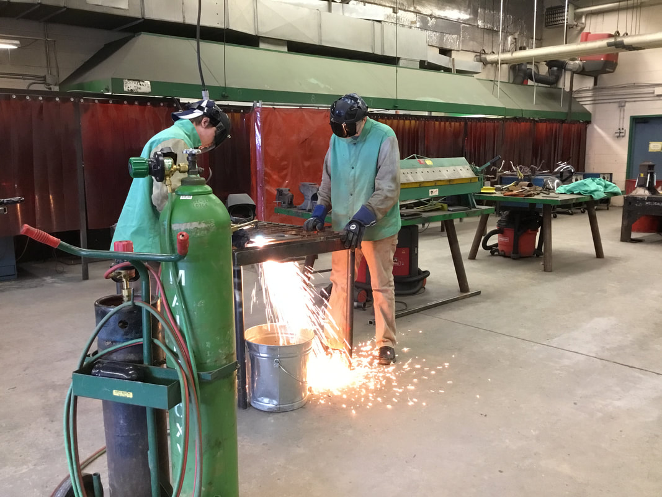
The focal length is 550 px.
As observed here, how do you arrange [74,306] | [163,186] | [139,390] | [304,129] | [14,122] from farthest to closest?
1. [304,129]
2. [14,122]
3. [74,306]
4. [163,186]
5. [139,390]

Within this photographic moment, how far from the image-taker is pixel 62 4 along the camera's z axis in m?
5.75

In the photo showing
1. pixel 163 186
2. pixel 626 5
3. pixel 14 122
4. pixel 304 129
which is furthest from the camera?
pixel 626 5

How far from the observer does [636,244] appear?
301 inches

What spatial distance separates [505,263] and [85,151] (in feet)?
16.1

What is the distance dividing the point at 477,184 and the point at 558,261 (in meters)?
2.02

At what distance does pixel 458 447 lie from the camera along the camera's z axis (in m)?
2.50

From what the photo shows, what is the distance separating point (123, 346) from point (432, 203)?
12.5 feet

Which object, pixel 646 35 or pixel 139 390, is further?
pixel 646 35

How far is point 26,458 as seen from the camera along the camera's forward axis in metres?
2.41

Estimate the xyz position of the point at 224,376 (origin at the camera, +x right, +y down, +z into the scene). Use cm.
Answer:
(-32, 38, 164)

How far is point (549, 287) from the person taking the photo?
537 cm

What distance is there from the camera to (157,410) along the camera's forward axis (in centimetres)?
161

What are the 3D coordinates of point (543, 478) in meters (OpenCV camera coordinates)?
(0.87, 0.94, 2.27)

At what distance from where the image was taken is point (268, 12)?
7488 mm

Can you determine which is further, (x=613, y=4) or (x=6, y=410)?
(x=613, y=4)

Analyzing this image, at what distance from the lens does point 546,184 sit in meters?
7.09

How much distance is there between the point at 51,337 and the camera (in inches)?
157

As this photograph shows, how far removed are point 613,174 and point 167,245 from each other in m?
13.7

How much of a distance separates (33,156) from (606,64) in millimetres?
11459

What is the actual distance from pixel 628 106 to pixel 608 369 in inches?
445

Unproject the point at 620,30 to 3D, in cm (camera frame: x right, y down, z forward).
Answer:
(644, -484, 1233)
